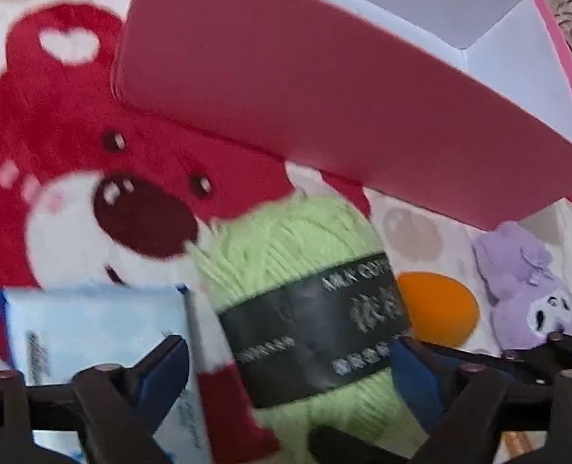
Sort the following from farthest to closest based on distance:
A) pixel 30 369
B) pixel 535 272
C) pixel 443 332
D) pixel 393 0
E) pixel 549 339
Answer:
pixel 393 0 → pixel 535 272 → pixel 443 332 → pixel 549 339 → pixel 30 369

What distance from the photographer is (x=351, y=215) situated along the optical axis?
18.4 centimetres

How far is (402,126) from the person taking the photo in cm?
23.0

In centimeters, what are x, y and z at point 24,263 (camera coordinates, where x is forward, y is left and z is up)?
(17.7, 11.2, -1.3)

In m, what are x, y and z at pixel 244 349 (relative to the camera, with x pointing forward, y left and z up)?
(0.172, 0.016, -0.044)

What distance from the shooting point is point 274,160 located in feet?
0.86

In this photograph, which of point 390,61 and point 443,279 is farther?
point 443,279

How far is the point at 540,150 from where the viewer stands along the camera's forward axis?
0.758 feet

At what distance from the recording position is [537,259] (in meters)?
0.28

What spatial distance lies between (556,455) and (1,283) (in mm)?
196

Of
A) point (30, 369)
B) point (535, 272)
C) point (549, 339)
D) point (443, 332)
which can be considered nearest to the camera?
point (30, 369)

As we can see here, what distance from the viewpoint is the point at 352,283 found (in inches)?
6.52

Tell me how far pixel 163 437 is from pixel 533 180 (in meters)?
0.25

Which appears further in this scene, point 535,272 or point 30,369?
point 535,272

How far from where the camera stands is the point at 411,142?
24.2 cm

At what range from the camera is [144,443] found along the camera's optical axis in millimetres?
69

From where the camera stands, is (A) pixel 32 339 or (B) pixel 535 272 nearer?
(A) pixel 32 339

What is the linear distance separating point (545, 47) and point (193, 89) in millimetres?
280

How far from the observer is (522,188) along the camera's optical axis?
26.6cm

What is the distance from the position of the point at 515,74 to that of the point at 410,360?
0.32 meters

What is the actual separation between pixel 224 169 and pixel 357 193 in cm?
8.5

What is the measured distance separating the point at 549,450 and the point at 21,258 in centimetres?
19.7

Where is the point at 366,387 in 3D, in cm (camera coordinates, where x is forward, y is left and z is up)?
(15.6, -2.8, -5.5)
